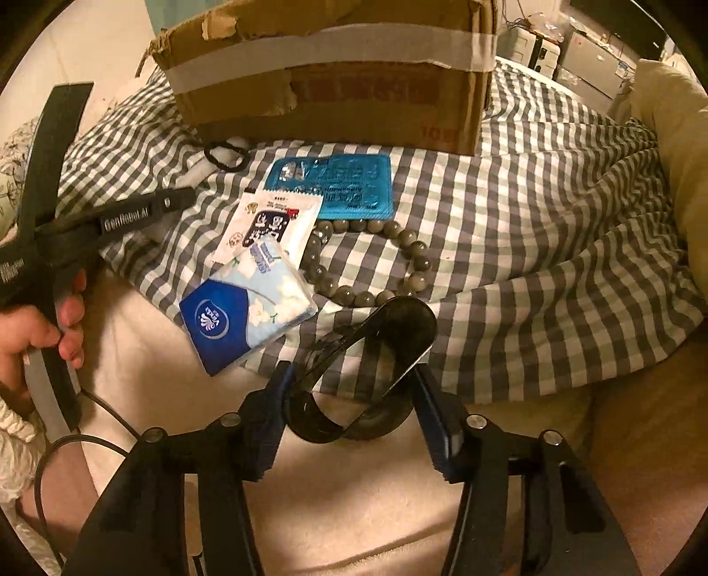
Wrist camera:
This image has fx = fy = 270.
[INFO] camera depth of the spot at (448, 141): 186mm
[INFO] the spot at (413, 492) depth from viewpoint: 117mm
[INFO] the spot at (316, 244) to the spot at (413, 492) straight line: 160mm
